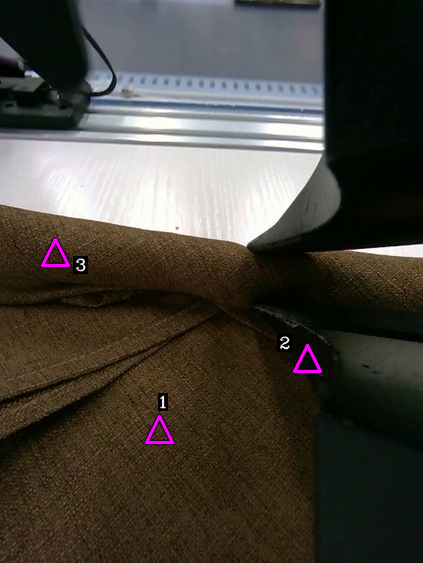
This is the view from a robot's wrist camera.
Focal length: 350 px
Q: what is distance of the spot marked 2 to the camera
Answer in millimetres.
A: I'd estimate 88mm.
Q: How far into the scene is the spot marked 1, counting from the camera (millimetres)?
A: Looks like 117mm.
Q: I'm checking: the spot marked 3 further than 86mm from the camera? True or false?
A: true
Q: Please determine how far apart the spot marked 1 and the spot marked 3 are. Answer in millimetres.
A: Straight line: 78mm.
